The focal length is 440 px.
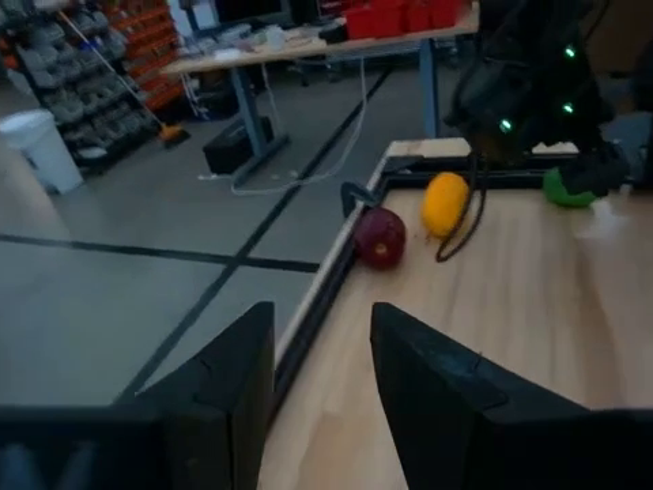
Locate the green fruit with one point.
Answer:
(562, 193)

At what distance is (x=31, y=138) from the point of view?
10.595 feet

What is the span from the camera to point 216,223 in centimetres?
254.7

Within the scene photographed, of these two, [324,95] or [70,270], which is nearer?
[70,270]

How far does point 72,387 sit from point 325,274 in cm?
159.6

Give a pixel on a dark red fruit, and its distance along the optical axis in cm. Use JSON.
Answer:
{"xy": [381, 241], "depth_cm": 53.5}

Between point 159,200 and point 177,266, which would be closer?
point 177,266

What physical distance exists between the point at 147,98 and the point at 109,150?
27.41 inches

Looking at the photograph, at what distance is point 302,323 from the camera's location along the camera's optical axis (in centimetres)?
48.3

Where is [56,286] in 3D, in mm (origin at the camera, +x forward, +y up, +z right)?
(2316, -230, -1499)

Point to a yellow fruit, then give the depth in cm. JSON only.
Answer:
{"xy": [446, 204], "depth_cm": 58.0}

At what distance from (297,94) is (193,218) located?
2199mm

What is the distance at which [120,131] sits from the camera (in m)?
3.882

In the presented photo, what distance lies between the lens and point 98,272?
235.5 cm

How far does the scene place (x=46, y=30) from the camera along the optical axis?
11.213 feet

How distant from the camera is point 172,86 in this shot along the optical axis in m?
4.316

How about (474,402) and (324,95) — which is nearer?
(474,402)

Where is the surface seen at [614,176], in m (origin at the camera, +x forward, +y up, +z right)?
(0.448, 0.066, 0.277)

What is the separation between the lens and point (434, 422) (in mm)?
74

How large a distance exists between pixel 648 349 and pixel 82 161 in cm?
413.4
